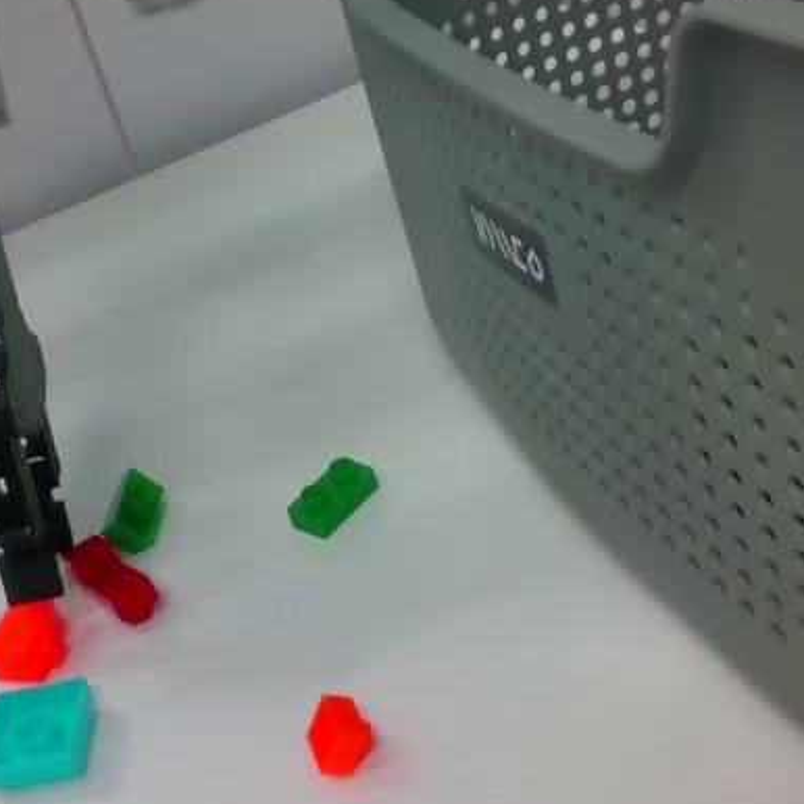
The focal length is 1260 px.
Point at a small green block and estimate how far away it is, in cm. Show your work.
Pixel: (134, 507)
Endpoints: (110, 504), (162, 521)
Apparent size = sqrt((162 - 110)**2 + (521 - 504)**2) = 55 px
True size ~ 2.1 cm
Distance from the camera = focal length * true size / apparent size = 1260 * 2.1 / 55 = 48.1 cm
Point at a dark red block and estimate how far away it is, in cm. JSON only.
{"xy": [113, 582], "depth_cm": 43.4}
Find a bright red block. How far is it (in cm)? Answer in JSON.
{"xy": [21, 640], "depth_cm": 42.1}
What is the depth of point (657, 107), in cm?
53.2
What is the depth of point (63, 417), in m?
0.566
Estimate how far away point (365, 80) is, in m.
0.448
